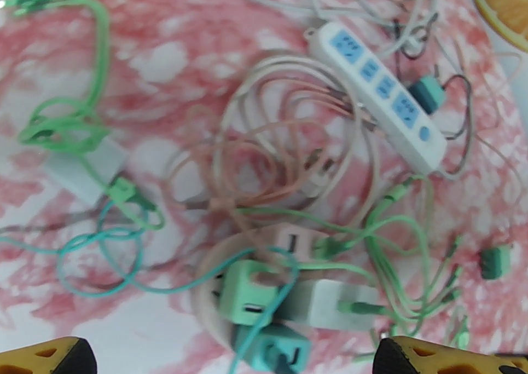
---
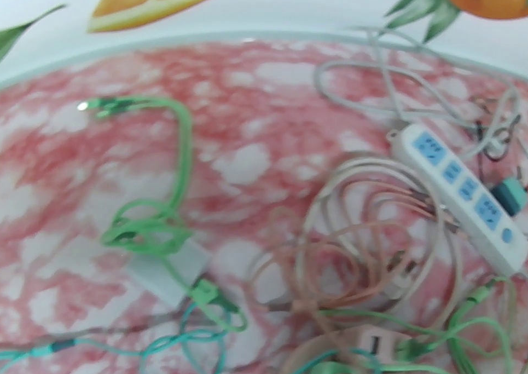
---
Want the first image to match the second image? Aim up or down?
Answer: up
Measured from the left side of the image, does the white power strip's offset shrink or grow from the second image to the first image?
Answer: shrink
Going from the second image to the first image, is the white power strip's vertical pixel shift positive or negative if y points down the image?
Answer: negative
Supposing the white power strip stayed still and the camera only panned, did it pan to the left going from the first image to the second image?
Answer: yes
